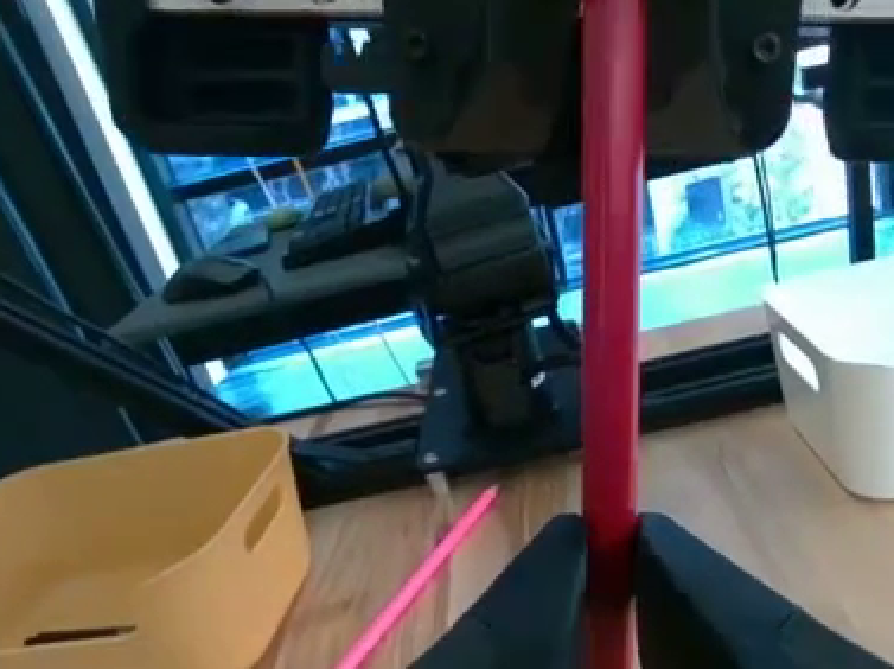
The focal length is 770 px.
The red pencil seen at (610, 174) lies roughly 50 millimetres from the fingertips.
